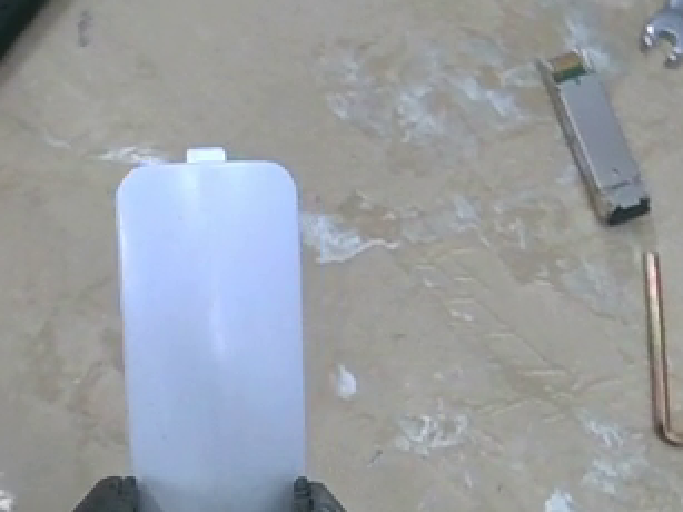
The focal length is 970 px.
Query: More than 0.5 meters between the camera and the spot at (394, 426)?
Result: No.
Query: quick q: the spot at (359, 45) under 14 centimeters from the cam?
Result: No.
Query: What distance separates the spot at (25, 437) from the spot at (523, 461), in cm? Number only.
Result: 16.1
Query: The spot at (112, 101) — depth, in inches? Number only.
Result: 12.8
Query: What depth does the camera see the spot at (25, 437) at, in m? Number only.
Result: 0.307
